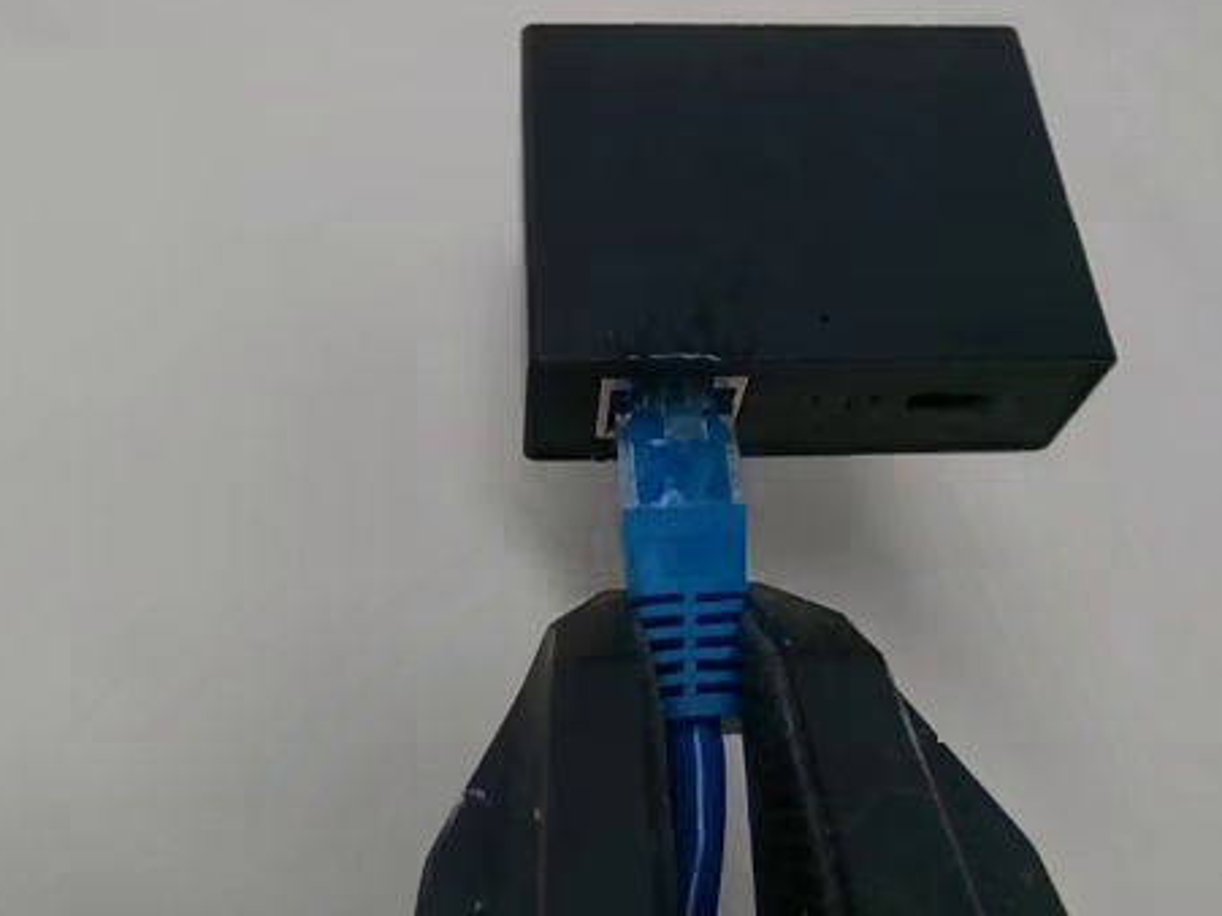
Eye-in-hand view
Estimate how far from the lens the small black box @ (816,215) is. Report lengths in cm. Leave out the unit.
10.2

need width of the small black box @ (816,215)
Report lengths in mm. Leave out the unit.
54

